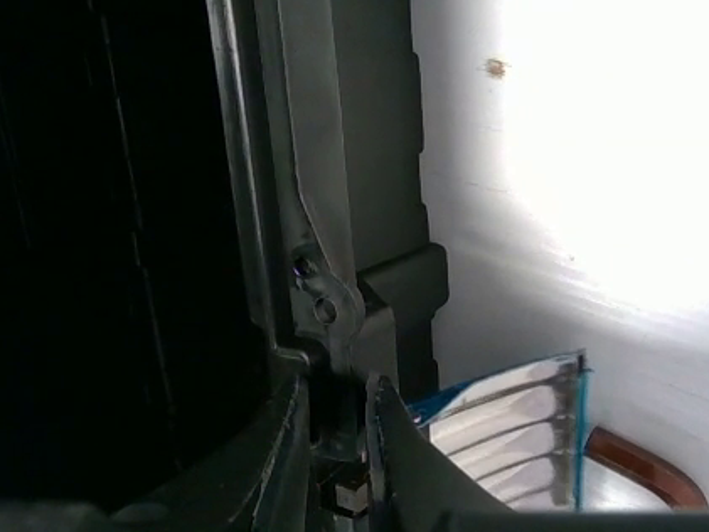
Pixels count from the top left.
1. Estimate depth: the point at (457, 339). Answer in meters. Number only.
0.240
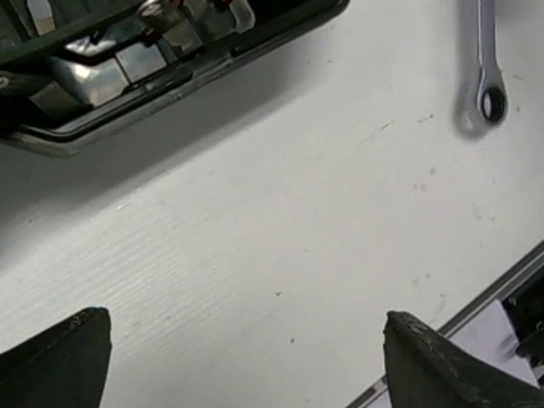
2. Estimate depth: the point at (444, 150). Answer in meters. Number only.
0.461
